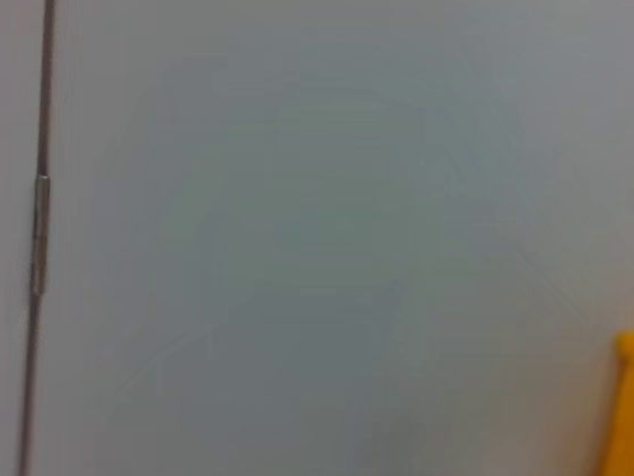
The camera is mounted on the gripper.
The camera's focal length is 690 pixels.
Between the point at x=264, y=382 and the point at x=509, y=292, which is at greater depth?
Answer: The point at x=509, y=292.
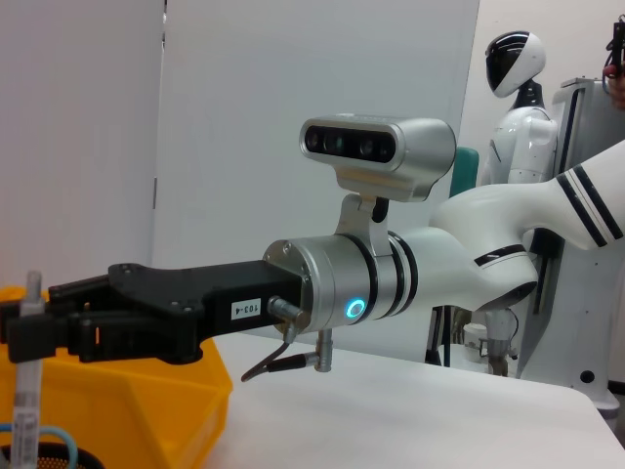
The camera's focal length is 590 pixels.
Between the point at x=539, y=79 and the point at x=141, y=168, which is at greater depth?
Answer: The point at x=539, y=79.
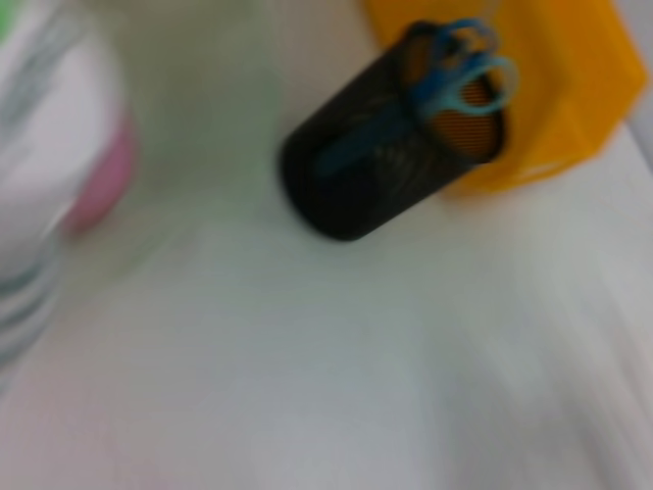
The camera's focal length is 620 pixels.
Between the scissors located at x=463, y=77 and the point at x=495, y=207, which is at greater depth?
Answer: The point at x=495, y=207.
